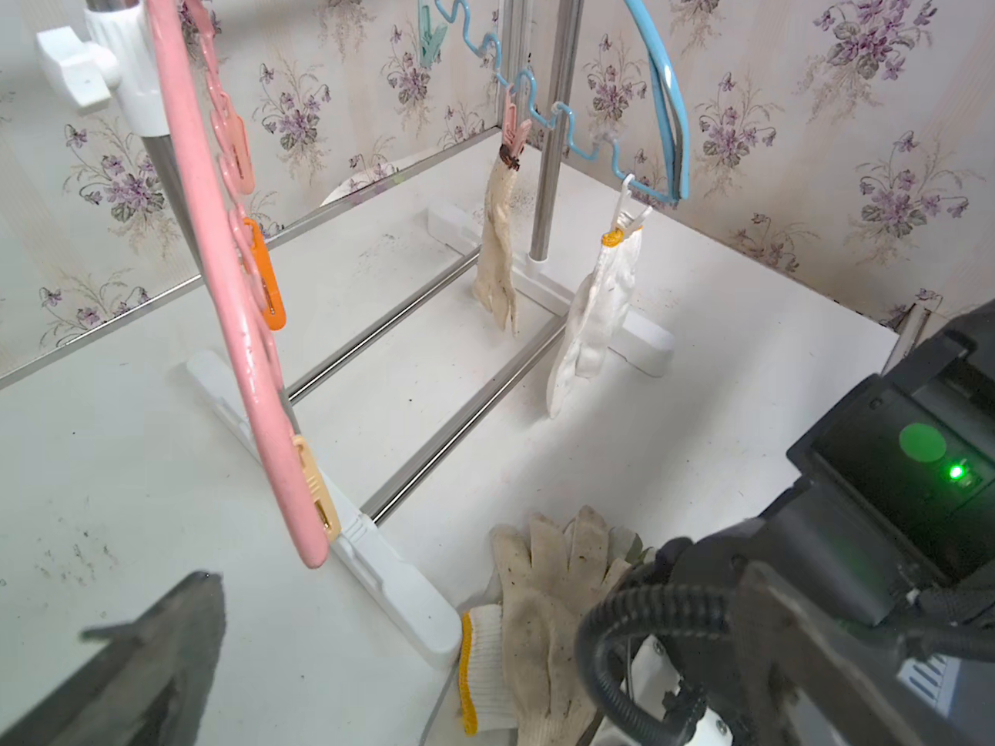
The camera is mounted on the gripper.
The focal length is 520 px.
Operator: What is the depth gap between the gripper fingertips and the beige glove at (558,580), along the approach direction only?
[A] 124mm
[B] 66mm
[C] 230mm
Robot: C
Operator: left or right of the jaws: the beige glove at (558,580)
[A] right
[B] left
Robot: A
